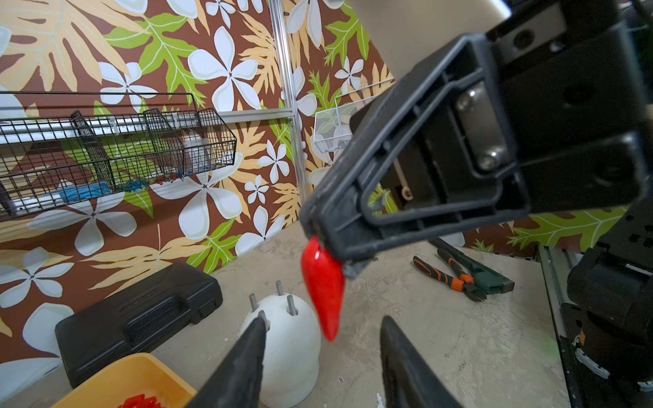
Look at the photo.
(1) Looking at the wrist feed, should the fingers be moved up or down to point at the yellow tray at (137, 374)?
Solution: As shown by the wrist cam, the gripper reaches the yellow tray at (137, 374) in aim by moving down.
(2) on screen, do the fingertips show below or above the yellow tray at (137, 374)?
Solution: The fingertips appear above the yellow tray at (137, 374) in the picture.
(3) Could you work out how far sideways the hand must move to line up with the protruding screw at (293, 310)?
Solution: The sideways correction needed to align the end effector with the protruding screw at (293, 310) is 4.1 cm to the left.
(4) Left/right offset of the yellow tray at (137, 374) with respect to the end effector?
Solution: The left/right displacement of the yellow tray at (137, 374) relative to the tool tip is 27.4 cm to the left.
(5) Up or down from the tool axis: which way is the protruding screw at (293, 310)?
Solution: To aim directly at the protruding screw at (293, 310), the end effector must shift, in its own frame, down.
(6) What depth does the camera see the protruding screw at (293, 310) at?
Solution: The distance from the camera to the protruding screw at (293, 310) is 30.7 cm.
